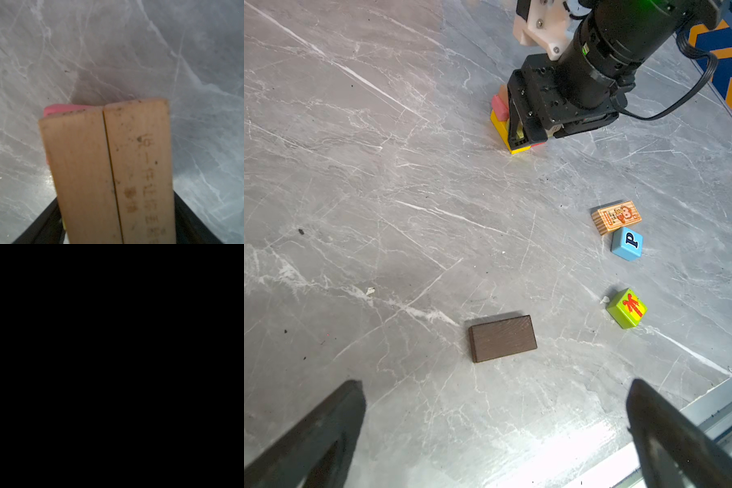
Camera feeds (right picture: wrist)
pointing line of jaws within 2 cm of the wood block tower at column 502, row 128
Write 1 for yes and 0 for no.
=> 0
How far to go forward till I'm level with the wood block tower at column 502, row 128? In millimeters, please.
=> 320 mm in the pointing direction.
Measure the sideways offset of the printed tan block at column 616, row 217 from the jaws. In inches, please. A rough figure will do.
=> Probably 6 in right.
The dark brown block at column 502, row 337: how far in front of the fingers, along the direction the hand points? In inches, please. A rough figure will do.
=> It's 5 in.
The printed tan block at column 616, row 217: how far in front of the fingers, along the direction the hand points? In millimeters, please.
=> I'd say 258 mm.
